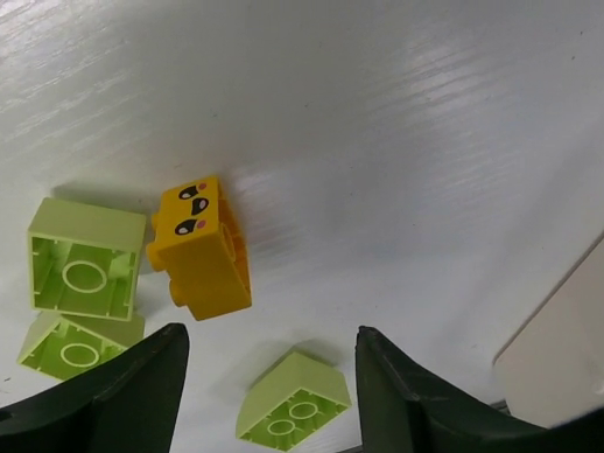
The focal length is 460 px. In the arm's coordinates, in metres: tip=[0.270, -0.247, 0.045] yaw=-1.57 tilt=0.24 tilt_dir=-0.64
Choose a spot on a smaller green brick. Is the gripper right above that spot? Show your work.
Smaller green brick: pixel (301, 394)
Going straight down, the gripper lands at: (254, 271)
Error right in the picture ≈ 0.018 m
Error up in the picture ≈ -0.060 m
Picture right, in the arm's axes = (cos(yaw), sin(yaw)) = (cos(-1.57), sin(-1.57)) = (0.001, -1.000)
Picture up, in the arm's axes = (-sin(yaw), cos(yaw)) = (1.000, 0.001)
Move = error right × picture right + error up × picture up = 0.018 × (0.001, -1.000) + (-0.060) × (1.000, 0.001) = (-0.060, -0.018) m
Goal = tip + move = (0.270, -0.247) + (-0.060, -0.018) = (0.210, -0.265) m
Distance to move = √((-0.060)² + (-0.018)²) = 0.063 m
Lined up (within 0.02 m)? 0.063 ≥ 0.02, so no
